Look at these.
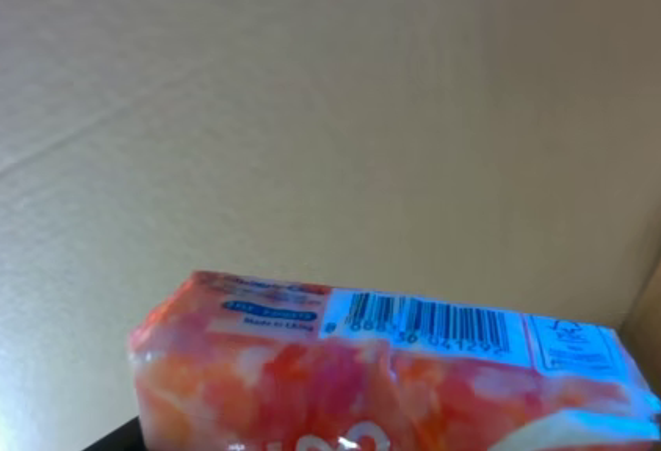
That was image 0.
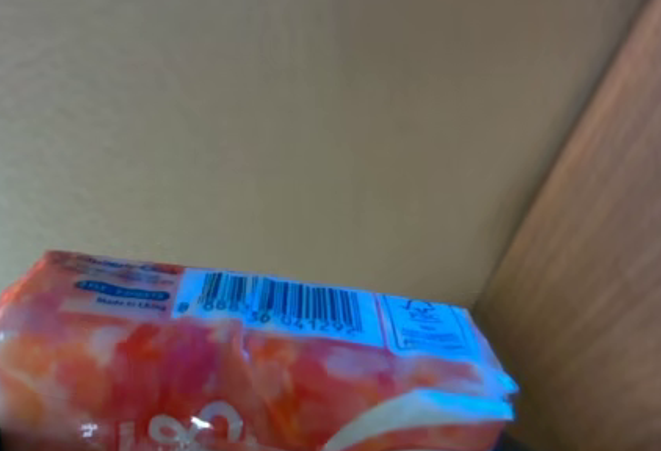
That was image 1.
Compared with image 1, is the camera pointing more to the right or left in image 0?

left

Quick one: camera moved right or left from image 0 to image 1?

right

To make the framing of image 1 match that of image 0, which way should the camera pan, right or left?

left

